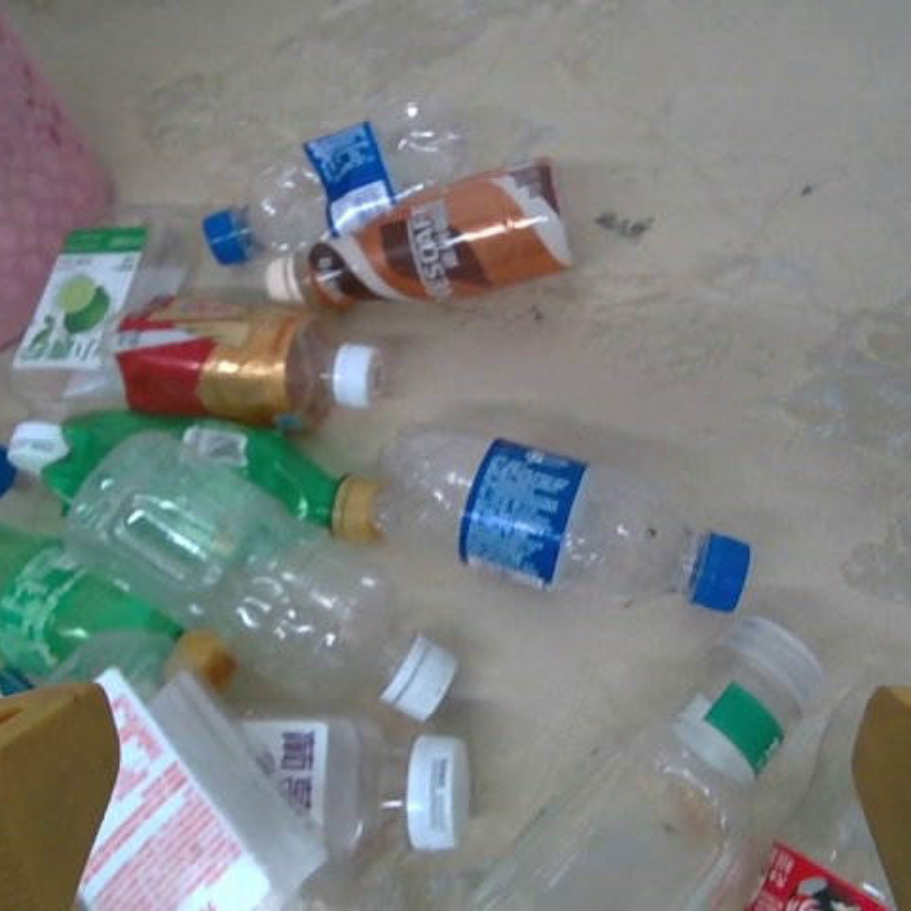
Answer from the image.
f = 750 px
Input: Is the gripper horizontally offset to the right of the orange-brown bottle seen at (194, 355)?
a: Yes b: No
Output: a: Yes
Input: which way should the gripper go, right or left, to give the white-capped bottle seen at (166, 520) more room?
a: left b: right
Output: b: right
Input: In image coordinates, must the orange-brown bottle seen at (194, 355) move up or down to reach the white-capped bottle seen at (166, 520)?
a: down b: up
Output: a: down
